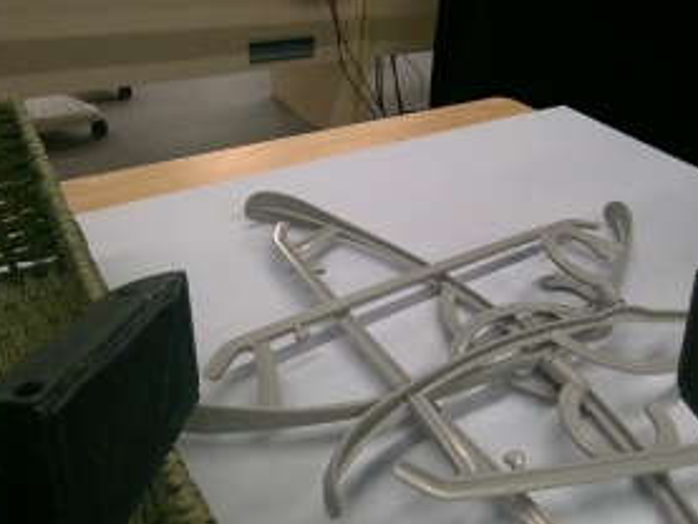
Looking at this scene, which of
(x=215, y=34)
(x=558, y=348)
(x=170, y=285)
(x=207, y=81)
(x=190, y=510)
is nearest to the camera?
(x=170, y=285)

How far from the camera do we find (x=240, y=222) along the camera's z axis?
0.44m

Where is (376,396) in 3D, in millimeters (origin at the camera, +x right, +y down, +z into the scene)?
(16, 76, 309)

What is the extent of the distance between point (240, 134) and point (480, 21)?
0.92 metres

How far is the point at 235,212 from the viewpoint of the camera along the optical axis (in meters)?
0.45

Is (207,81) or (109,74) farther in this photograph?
(207,81)

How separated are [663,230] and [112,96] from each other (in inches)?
83.02

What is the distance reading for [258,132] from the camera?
1980 millimetres

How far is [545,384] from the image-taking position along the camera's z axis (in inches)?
12.51

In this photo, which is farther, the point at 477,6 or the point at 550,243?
the point at 477,6

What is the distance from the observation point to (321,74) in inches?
76.87

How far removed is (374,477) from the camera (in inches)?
10.71

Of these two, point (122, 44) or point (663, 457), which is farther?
point (122, 44)

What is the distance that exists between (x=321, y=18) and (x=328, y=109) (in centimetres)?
39.2

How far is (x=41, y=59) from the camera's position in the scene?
130.4 centimetres

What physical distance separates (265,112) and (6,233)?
1.87m

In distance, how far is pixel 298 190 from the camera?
49.0 cm

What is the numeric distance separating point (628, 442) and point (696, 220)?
313 millimetres

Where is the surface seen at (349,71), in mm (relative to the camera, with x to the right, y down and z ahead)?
(2, -636, 1827)

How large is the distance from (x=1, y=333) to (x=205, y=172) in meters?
0.25

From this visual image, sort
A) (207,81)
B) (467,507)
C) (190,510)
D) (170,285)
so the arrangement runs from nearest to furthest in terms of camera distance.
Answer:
1. (170,285)
2. (190,510)
3. (467,507)
4. (207,81)

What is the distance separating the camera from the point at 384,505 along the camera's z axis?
0.26 m

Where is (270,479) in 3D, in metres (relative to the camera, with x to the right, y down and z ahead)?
(-0.038, 0.106, 0.268)
